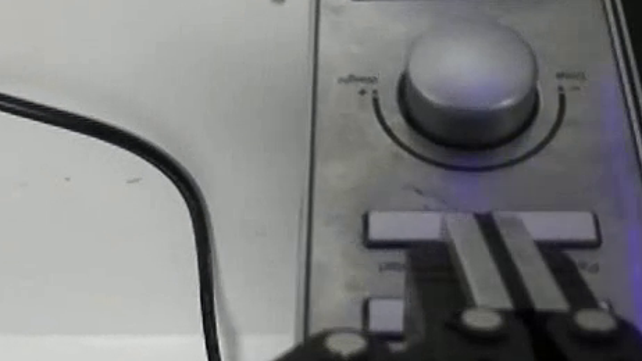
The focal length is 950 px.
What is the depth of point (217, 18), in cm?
33.3
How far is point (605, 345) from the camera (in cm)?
12.2
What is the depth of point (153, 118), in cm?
37.7
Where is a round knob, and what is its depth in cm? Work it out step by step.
Pixel: (471, 74)
Edges: (399, 85), (538, 85)
Span in the image = 538 - 399 = 139 px
Real span ≈ 3.1 cm
Distance = focal length * real span / span in the image = 950 * 3.1 / 139 = 21.2 cm
